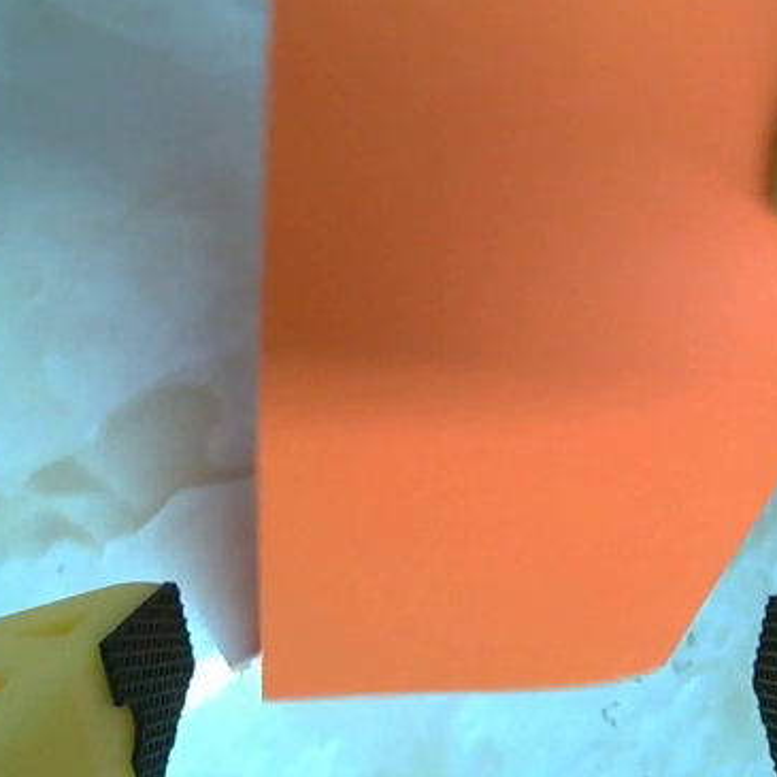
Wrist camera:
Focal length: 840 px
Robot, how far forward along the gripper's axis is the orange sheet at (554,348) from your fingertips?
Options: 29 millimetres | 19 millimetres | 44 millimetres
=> 44 millimetres
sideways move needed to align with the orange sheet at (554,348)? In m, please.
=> right 0.012 metres
